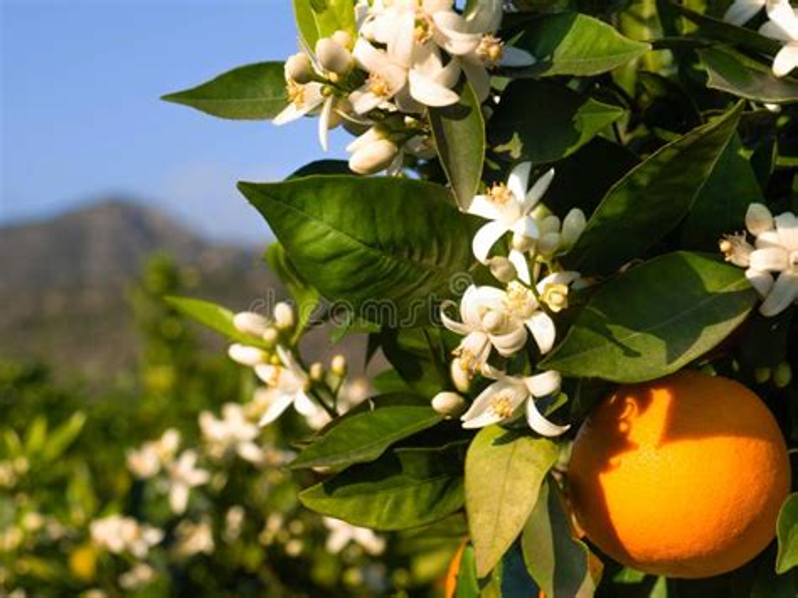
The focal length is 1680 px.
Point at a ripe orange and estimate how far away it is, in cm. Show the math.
Pixel: (680, 475)
Edge pixels: (569, 485), (788, 465)
Size in pixels = √((788 - 569)² + (485 - 465)²) = 220 px
Real size ≈ 7.8 cm
Depth = focal length × real size / size in pixels = 1680 × 7.8 / 220 = 59.6 cm
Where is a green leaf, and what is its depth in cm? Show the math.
Pixel: (369, 241)
Edge pixels: (239, 187), (463, 272)
Size in pixels = √((463 - 239)² + (272 - 187)²) = 240 px
Real size ≈ 8.1 cm
Depth = focal length × real size / size in pixels = 1680 × 8.1 / 240 = 56.7 cm
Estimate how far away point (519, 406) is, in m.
0.585
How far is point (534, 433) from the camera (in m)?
0.595
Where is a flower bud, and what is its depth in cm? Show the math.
Pixel: (372, 157)
Edge pixels: (351, 167), (396, 147)
Size in pixels = √((396 - 351)² + (167 - 147)²) = 49 px
Real size ≈ 1.8 cm
Depth = focal length × real size / size in pixels = 1680 × 1.8 / 49 = 61.7 cm
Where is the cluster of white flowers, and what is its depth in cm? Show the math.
Pixel: (514, 304)
Edge pixels: (494, 421), (531, 165)
Size in pixels = √((531 - 494)² + (421 - 165)²) = 259 px
Real size ≈ 8.9 cm
Depth = focal length × real size / size in pixels = 1680 × 8.9 / 259 = 57.7 cm
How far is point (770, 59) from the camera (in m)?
0.622
